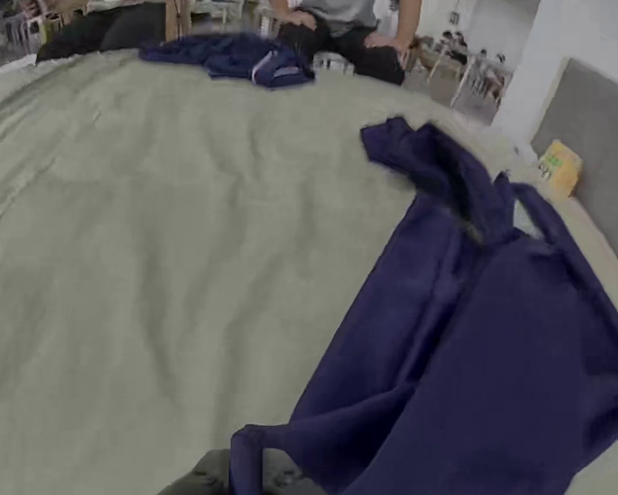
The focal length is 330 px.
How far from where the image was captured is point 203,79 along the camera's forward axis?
1.848 feet

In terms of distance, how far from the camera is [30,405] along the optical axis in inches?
4.67

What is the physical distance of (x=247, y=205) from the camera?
28.4 centimetres

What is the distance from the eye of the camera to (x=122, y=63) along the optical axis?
64.5cm

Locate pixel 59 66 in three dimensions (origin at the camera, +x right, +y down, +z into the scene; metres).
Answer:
(-0.620, -0.539, 0.639)

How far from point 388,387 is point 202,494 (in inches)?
4.90

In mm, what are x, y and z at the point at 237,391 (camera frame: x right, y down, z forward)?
(-38, 77, 163)

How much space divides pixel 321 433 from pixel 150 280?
0.147 metres

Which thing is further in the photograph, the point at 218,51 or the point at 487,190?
the point at 218,51

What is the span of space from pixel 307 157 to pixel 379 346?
0.254 meters

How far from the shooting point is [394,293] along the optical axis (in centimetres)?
22.4

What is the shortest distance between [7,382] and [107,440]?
7.7 cm

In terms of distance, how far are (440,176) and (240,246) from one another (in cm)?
24.6

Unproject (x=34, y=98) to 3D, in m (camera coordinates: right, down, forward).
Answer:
(-0.484, -0.322, 0.440)

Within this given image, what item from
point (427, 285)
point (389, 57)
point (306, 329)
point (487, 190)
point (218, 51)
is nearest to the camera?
point (306, 329)

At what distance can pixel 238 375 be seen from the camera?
170 mm

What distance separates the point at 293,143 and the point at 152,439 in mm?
353

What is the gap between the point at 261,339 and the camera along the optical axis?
19.1 cm

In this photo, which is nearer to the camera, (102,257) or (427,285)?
(102,257)

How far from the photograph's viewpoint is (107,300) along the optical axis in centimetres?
18.2

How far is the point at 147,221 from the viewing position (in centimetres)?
24.2

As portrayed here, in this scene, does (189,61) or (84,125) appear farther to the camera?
(189,61)

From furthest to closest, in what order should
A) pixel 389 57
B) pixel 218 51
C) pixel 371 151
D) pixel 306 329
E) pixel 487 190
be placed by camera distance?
1. pixel 389 57
2. pixel 218 51
3. pixel 371 151
4. pixel 487 190
5. pixel 306 329
